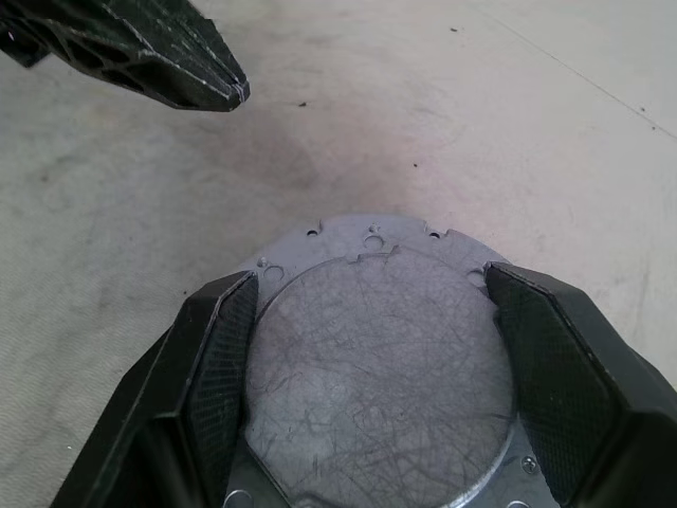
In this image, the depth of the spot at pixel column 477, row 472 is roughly 3 inches.
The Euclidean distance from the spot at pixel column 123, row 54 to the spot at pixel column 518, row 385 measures 4 inches.
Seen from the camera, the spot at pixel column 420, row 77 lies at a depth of 7 inches.
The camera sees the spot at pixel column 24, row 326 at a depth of 4 inches.
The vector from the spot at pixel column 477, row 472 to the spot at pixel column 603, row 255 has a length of 3 inches.
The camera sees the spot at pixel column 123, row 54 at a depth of 3 inches.
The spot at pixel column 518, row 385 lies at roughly 3 inches from the camera.
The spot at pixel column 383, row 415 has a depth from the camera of 3 inches.
